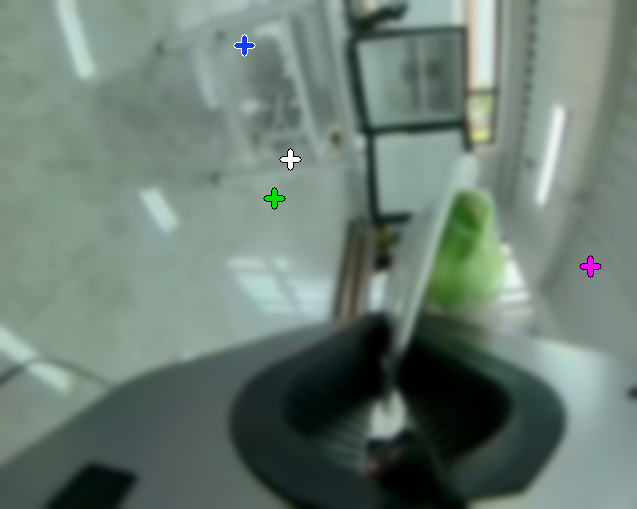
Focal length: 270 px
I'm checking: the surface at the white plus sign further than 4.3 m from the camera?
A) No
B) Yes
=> A
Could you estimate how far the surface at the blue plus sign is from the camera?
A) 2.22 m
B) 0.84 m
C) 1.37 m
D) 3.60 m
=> C
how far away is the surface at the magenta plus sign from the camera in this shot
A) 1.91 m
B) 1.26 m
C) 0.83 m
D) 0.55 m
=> A
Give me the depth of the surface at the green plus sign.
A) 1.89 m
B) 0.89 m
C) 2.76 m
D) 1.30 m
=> A
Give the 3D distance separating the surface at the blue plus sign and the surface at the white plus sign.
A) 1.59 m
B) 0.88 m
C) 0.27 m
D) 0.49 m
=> B
